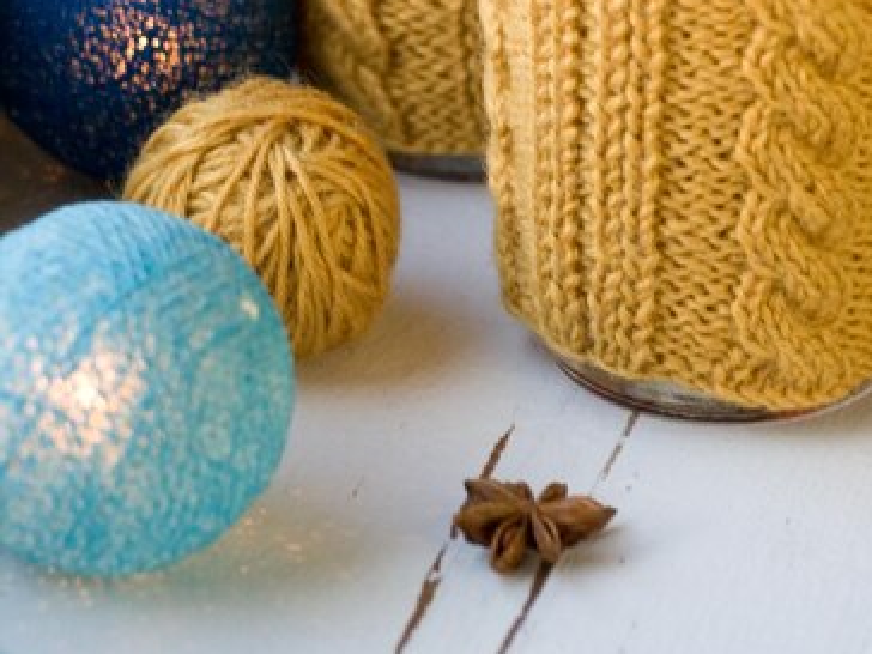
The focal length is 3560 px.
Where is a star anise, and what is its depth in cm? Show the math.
Position in the image: (525, 521)
Edges: (456, 518), (609, 521)
Apparent size = √((609 − 456)² + (521 − 518)²) = 153 px
Actual size ≈ 2.5 cm
Distance = focal length × actual size ÷ apparent size = 3560 × 2.5 ÷ 153 = 58.2 cm
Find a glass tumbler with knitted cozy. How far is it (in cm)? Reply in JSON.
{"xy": [722, 46], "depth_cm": 56.8}
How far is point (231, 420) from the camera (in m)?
0.550
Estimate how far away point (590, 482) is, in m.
0.592
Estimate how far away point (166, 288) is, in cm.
54.9
